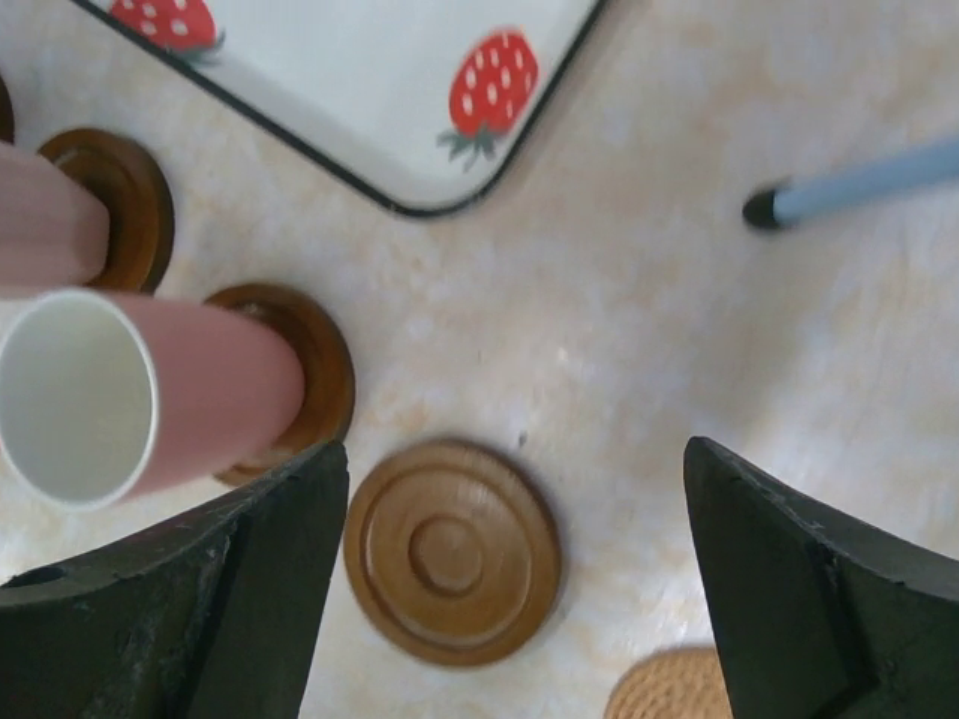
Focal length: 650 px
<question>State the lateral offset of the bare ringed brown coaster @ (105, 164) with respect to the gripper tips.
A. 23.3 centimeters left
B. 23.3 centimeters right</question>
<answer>A. 23.3 centimeters left</answer>
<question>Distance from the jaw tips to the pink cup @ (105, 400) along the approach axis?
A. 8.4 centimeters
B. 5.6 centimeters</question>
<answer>A. 8.4 centimeters</answer>
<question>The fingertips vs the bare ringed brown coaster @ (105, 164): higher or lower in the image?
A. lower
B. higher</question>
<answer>A. lower</answer>
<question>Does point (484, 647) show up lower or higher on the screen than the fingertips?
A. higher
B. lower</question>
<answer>B. lower</answer>
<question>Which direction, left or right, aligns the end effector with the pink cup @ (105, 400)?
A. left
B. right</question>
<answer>A. left</answer>
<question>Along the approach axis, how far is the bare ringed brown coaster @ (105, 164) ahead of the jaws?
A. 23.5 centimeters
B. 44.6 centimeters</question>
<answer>A. 23.5 centimeters</answer>
